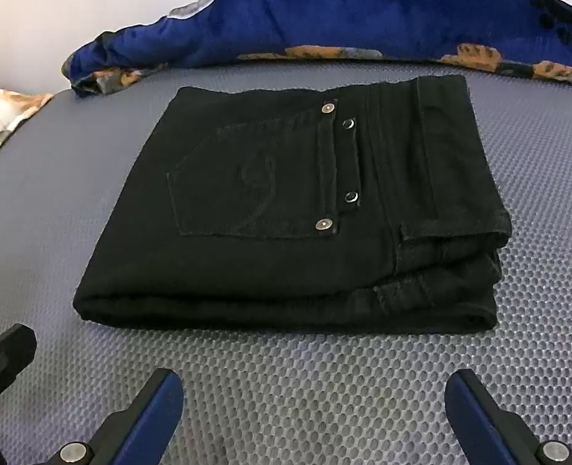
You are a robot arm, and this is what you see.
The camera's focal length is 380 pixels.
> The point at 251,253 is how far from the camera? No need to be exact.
Estimated at 21 cm.
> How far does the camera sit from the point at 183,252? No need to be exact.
Depth: 23 cm.
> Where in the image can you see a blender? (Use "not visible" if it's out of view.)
not visible
